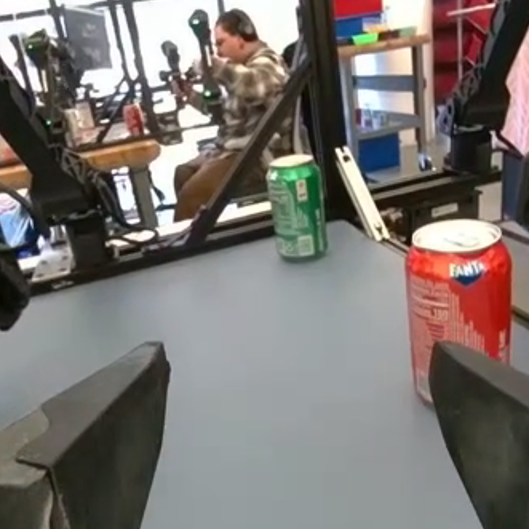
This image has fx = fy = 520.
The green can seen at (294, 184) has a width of 6 centimeters.
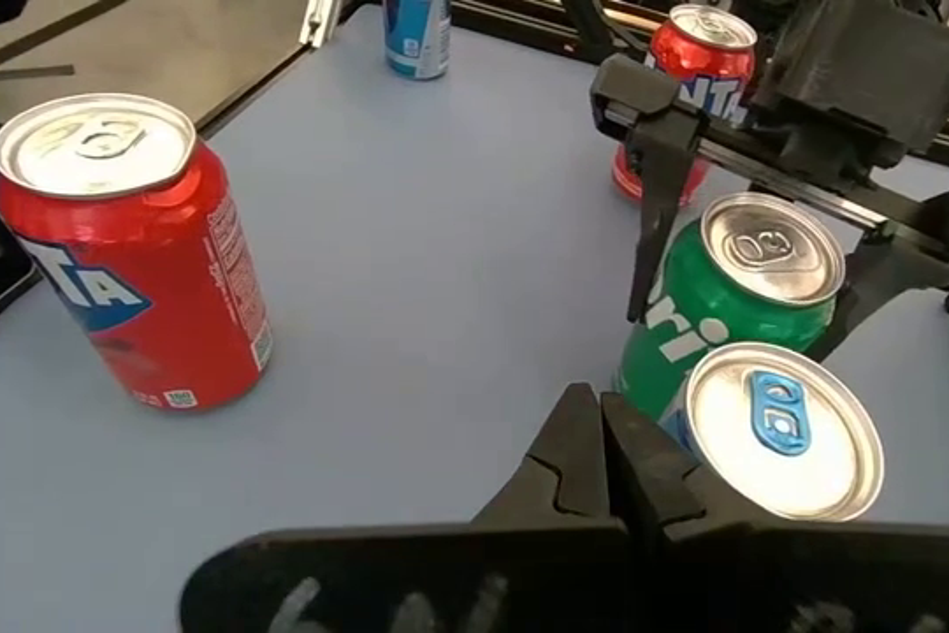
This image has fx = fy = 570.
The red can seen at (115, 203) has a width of 7 centimeters.
